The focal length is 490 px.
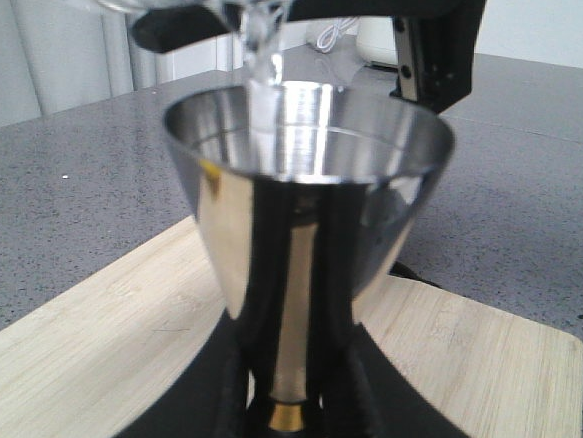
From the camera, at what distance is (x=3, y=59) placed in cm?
54.4

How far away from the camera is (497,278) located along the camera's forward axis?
14.61 inches

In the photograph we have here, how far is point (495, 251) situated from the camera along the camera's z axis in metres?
0.405

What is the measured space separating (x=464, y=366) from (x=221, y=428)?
0.230m

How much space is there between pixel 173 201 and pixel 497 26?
3.311 ft

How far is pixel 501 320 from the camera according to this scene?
0.303 m

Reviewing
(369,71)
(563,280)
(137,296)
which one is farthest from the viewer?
(369,71)

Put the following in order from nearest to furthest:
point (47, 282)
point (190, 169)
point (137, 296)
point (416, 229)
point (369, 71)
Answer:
1. point (190, 169)
2. point (137, 296)
3. point (47, 282)
4. point (416, 229)
5. point (369, 71)

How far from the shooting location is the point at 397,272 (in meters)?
0.348

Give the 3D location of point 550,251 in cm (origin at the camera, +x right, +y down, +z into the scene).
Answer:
(21.3, 2.6, 41.0)

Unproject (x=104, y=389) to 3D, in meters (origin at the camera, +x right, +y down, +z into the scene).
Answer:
(-0.090, 0.082, 0.241)

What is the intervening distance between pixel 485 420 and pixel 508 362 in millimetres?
46

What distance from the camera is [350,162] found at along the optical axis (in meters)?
0.102

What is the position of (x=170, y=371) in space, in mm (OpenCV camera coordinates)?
(-61, 77, 253)

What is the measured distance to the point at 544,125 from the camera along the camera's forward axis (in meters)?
0.718

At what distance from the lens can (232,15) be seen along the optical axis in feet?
0.334

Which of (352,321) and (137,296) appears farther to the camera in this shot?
(137,296)

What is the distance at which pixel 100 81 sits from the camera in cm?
66.7

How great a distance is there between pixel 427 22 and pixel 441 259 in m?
0.275

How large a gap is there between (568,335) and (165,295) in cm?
24.1

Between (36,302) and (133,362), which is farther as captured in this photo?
(36,302)

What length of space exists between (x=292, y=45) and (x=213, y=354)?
3.574 feet

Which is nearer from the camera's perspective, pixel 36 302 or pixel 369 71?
pixel 36 302
